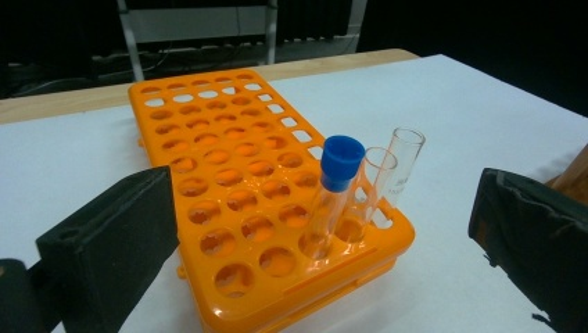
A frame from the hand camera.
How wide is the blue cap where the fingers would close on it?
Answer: around 14 mm
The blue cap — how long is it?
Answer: around 23 mm
